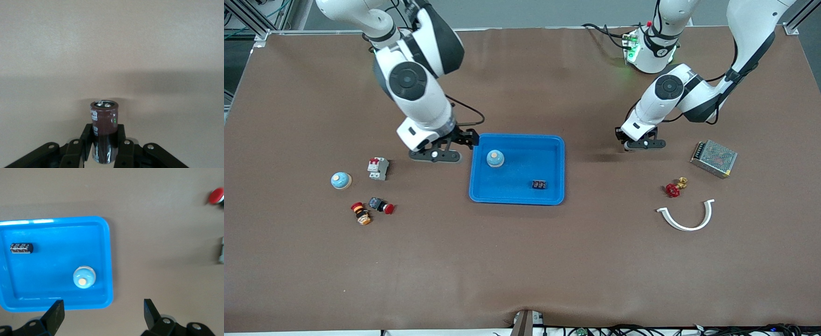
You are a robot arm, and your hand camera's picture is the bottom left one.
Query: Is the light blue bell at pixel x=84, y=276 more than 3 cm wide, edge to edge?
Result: yes
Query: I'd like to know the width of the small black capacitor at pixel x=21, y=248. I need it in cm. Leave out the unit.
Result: 2.8
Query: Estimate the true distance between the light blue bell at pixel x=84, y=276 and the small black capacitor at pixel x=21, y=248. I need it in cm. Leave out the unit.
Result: 18.3
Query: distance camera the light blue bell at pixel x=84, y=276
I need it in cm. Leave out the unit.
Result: 36.7
